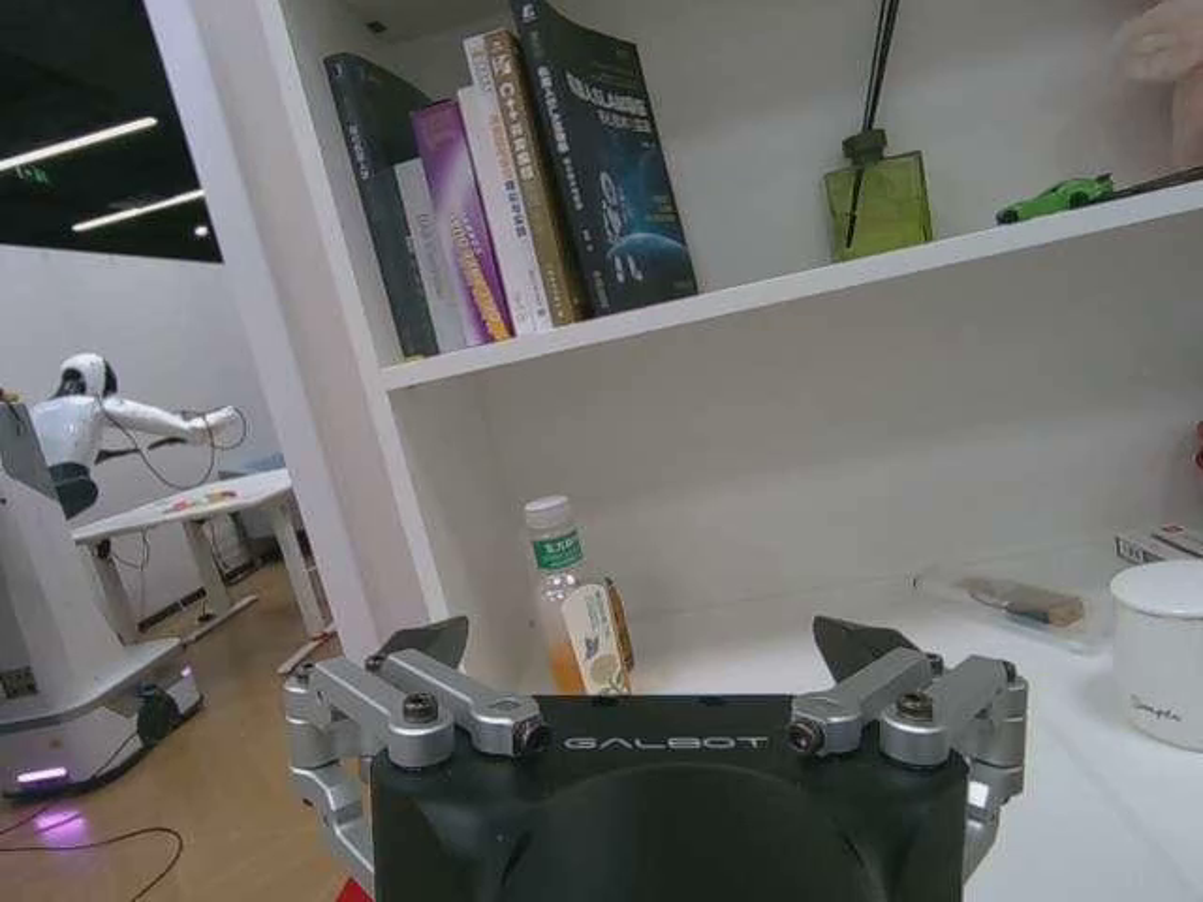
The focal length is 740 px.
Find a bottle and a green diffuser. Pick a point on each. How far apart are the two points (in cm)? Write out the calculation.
Bottle: at (578, 624), depth ≈ 61.8 cm
Green diffuser: at (878, 207), depth ≈ 69.3 cm
Difference across the image ≈ 46.8 cm
Depth difference = 69.3 - 61.8 = 7.5 cm
Straight-line distance = sqrt(difference across the image^2 + depth difference^2) = sqrt(46.8^2 + 7.5^2) = 47.4 cm
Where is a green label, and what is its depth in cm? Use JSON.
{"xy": [557, 553], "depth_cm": 62.3}
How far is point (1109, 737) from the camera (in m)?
0.481
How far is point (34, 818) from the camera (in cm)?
220.6
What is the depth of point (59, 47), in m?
4.227
